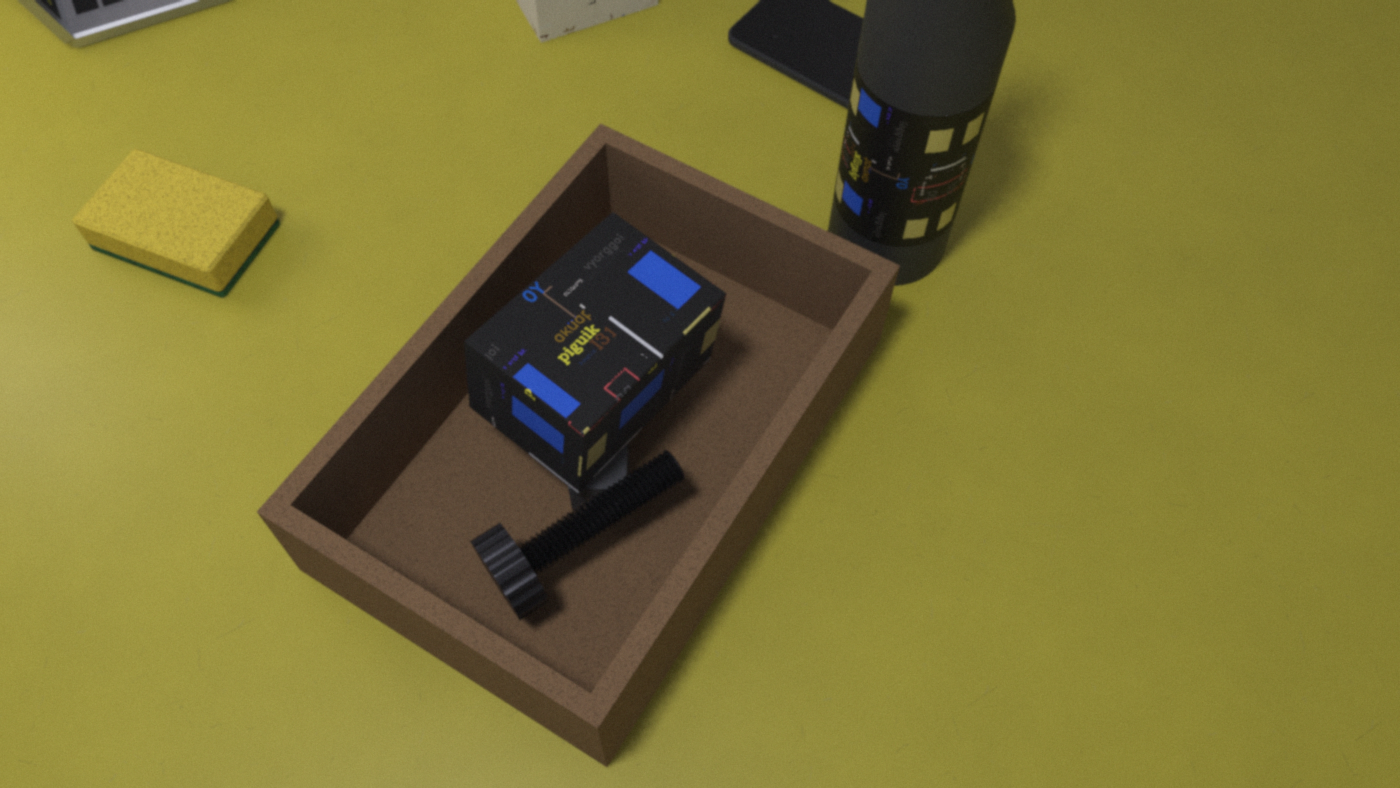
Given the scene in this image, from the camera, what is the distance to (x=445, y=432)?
2.222 feet

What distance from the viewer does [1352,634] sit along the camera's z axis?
0.63 metres

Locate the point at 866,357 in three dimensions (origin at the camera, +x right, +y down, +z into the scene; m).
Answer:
(0.100, -0.022, 0.702)

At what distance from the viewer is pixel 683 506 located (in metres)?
0.66

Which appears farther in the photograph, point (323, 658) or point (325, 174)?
point (325, 174)

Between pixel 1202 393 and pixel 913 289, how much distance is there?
182mm

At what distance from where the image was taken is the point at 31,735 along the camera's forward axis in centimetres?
59.0

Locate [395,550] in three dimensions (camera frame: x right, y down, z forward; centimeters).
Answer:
(-16.6, 8.5, 64.0)

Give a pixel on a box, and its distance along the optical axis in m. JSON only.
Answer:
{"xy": [592, 350], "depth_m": 0.588}

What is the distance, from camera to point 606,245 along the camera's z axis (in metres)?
0.62

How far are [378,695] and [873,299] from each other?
33.4cm

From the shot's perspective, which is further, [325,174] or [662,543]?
[325,174]

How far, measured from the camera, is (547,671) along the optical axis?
1.751ft

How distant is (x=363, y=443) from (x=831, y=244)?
27.6 centimetres

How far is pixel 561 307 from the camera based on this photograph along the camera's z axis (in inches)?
23.58

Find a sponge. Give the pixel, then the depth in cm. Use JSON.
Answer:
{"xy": [178, 222], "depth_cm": 71.9}

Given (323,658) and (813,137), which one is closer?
(323,658)

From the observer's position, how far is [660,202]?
0.71 meters

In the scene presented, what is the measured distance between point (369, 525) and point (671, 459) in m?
0.17
